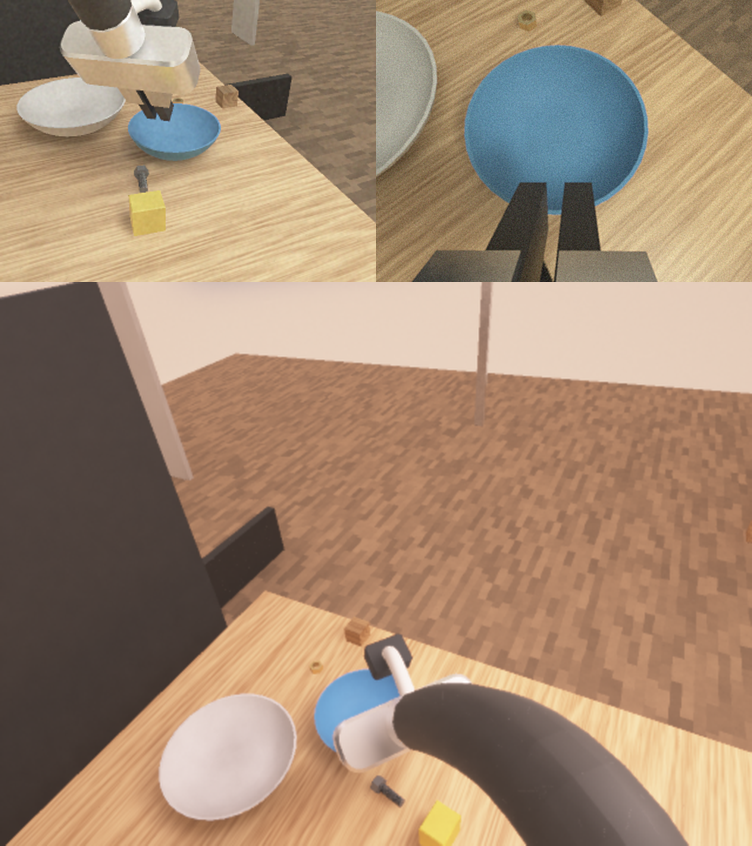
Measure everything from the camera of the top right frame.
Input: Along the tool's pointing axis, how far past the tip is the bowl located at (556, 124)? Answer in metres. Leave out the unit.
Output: 0.128
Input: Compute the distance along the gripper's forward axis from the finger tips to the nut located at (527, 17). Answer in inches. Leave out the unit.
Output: 7.9
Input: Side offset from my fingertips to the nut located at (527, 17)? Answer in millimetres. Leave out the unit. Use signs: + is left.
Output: 48
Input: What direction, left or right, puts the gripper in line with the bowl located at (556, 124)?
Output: left
